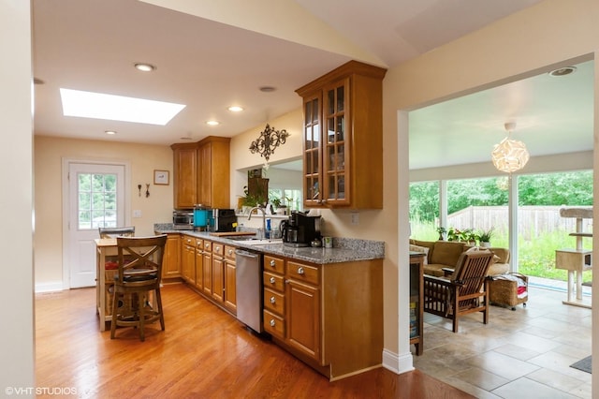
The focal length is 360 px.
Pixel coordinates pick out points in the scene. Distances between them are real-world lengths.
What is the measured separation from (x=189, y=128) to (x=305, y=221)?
2.51 m

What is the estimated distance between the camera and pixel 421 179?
28.1ft

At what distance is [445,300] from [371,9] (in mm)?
2950

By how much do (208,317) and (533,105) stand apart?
418 centimetres

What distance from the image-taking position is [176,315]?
4.24 meters

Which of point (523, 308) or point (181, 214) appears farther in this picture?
point (181, 214)

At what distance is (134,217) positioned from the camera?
20.1ft

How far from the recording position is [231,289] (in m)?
4.02

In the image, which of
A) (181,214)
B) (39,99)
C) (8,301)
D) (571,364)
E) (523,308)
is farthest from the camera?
(181,214)

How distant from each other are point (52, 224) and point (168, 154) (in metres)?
2.09

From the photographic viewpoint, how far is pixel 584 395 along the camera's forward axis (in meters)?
2.42

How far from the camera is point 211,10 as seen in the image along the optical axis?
218 centimetres

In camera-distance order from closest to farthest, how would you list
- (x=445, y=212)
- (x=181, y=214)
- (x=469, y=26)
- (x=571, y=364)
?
(x=469, y=26), (x=571, y=364), (x=181, y=214), (x=445, y=212)

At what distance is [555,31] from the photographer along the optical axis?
1.89m

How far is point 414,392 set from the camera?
2488 millimetres

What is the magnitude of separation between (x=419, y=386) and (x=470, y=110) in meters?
2.84

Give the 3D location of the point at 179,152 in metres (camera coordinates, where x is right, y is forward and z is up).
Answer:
(-2.07, 6.24, 0.82)

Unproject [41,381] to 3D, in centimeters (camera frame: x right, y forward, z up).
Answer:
(-185, 260, -131)

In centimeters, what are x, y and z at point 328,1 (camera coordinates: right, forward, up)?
(20, 245, 134)

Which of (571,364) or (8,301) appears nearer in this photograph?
(8,301)

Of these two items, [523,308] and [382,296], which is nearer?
[382,296]

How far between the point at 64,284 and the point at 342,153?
16.6ft

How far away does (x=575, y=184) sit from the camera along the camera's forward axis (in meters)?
6.03
